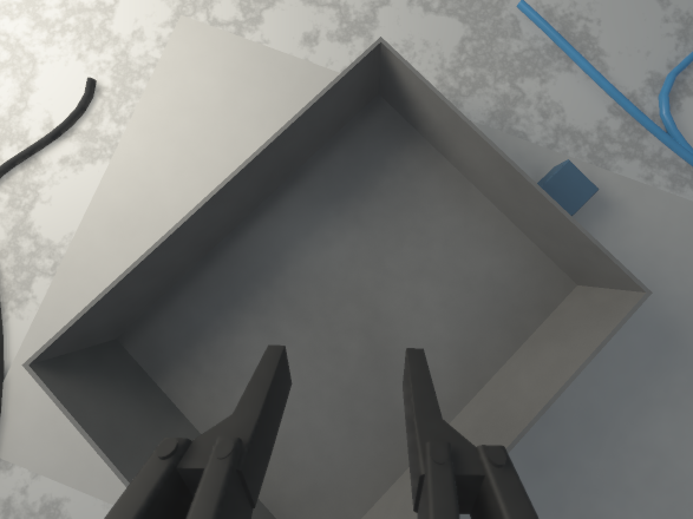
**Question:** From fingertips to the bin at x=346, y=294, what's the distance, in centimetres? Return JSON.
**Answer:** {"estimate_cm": 12.7}

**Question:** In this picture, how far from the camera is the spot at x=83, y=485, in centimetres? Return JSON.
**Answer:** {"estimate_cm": 22.7}

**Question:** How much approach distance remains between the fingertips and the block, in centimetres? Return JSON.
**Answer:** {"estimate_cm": 15.0}

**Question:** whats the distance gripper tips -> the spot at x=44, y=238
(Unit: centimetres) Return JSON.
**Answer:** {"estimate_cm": 30.7}

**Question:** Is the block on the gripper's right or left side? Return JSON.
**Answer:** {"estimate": "right"}

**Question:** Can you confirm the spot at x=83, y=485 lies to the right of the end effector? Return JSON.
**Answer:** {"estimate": false}

